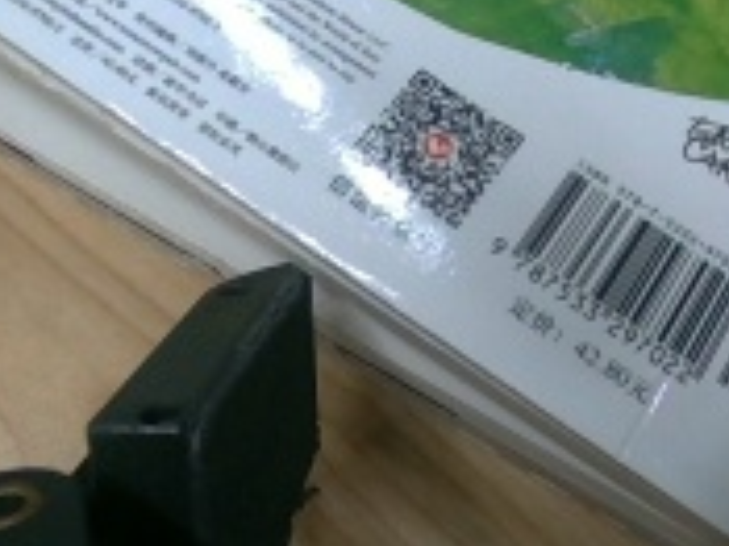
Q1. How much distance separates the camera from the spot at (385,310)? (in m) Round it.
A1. Roughly 0.09m.

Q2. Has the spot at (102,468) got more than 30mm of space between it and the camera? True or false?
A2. True

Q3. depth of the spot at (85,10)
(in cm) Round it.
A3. Estimated at 12cm.

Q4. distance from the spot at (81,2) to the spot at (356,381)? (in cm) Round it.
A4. approx 6cm

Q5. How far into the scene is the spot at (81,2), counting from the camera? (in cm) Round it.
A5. 12cm or so.

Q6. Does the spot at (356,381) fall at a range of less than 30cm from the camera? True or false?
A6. True

